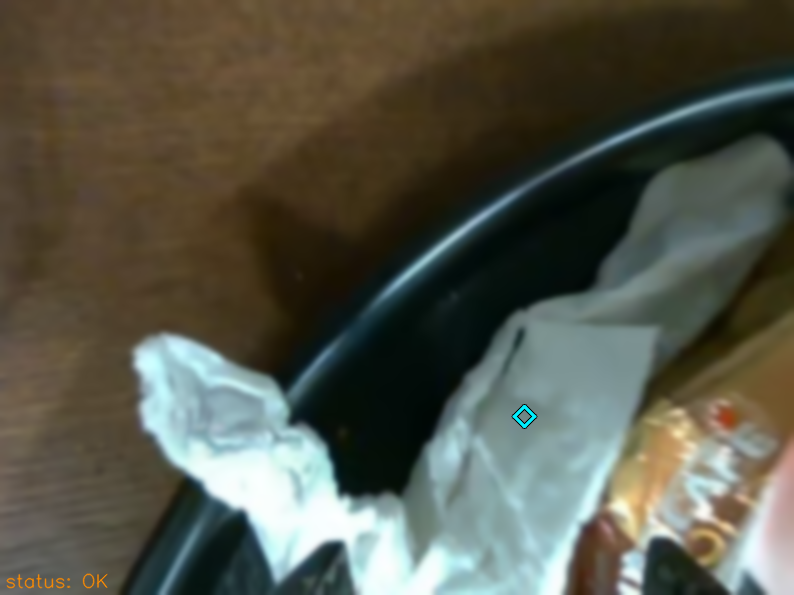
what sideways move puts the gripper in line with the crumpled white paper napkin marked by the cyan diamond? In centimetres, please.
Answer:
Right by 0.5 cm.
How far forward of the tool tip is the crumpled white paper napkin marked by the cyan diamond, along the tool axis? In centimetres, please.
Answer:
~3.7 cm.
